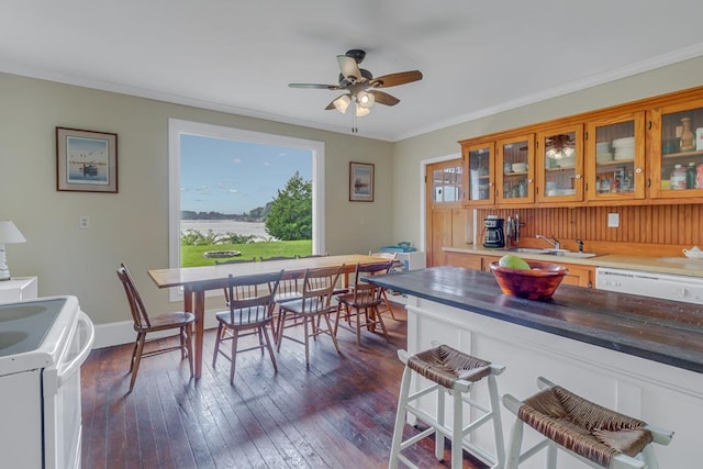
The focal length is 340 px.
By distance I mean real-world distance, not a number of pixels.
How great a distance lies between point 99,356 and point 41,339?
2.73 m

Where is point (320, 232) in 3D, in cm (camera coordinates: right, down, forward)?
(-44, -3, 475)

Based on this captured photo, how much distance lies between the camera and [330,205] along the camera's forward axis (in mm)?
4844

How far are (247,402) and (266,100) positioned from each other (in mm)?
2988

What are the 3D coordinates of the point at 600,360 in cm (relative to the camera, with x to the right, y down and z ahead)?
(89, 45, 122)

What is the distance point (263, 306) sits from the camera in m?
3.20

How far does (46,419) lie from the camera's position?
32.8 inches

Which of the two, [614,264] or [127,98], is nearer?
[614,264]

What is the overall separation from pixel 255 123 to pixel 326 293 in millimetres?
2390

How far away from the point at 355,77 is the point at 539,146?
210cm

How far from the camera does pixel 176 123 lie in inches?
144

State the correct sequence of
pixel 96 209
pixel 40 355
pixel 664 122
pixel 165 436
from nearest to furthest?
1. pixel 40 355
2. pixel 165 436
3. pixel 664 122
4. pixel 96 209

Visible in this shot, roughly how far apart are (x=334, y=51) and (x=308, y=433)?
8.81 feet

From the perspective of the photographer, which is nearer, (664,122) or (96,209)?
(664,122)

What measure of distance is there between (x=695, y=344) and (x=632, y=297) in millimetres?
679

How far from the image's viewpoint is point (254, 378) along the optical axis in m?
2.68

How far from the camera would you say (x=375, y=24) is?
2297 millimetres

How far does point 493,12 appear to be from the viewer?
216 cm

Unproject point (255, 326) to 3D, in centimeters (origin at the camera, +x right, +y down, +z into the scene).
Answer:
(-77, 74, 273)

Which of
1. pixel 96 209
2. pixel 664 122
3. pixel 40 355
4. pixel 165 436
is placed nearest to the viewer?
pixel 40 355

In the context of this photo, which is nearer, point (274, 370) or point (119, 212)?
point (274, 370)

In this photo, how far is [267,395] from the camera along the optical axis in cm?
242

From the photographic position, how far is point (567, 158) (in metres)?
3.27
